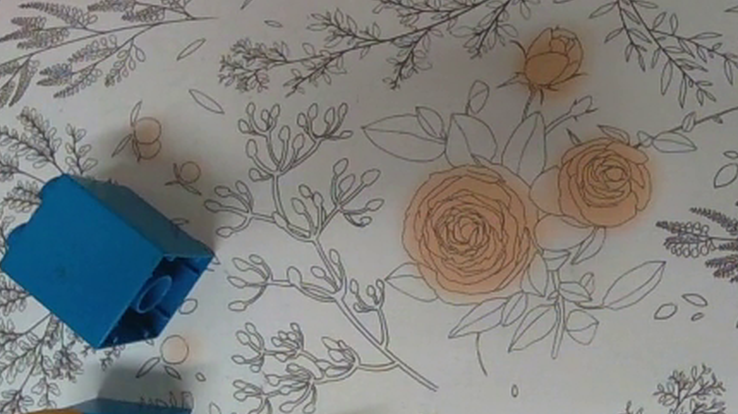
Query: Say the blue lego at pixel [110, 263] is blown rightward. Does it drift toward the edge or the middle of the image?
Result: The middle
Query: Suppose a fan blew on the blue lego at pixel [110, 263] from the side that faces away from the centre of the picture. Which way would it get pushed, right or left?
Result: Right
